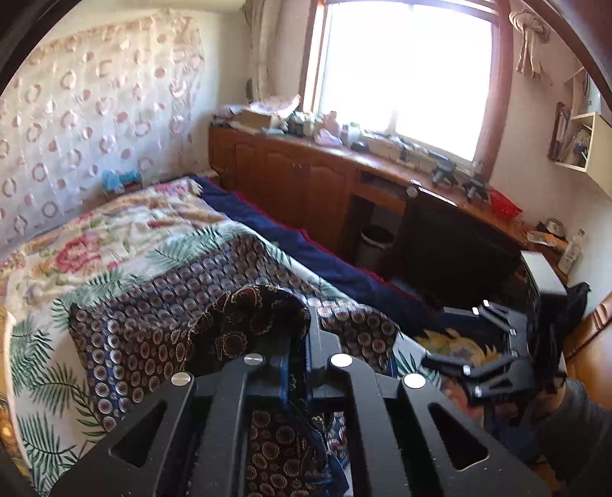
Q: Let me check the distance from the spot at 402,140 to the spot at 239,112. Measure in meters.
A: 1.224 m.
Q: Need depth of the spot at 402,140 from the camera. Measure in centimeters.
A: 128.9 cm.
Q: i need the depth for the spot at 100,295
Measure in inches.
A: 9.9 in.
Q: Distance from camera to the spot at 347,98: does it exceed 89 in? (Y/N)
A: N.
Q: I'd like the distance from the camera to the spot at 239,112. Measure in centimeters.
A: 155.6 cm.
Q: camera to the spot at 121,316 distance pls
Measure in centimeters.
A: 22.7 cm.
